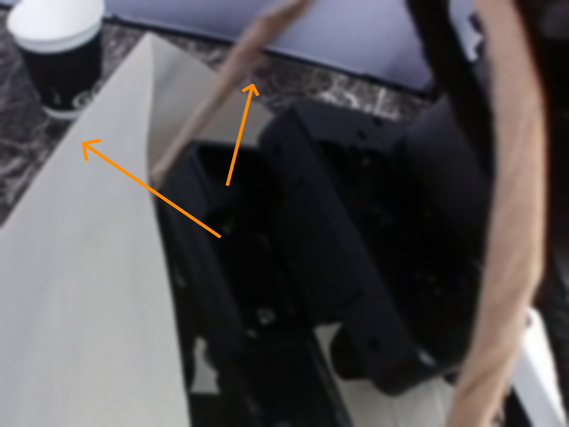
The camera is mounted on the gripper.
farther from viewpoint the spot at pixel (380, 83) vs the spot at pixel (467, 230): spot at pixel (380, 83)
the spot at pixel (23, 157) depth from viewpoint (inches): 19.0
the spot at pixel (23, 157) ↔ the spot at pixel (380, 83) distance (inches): 15.5
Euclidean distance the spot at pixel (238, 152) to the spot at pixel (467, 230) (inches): 2.1
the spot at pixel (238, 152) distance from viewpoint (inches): 4.9
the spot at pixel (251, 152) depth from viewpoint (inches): 5.0
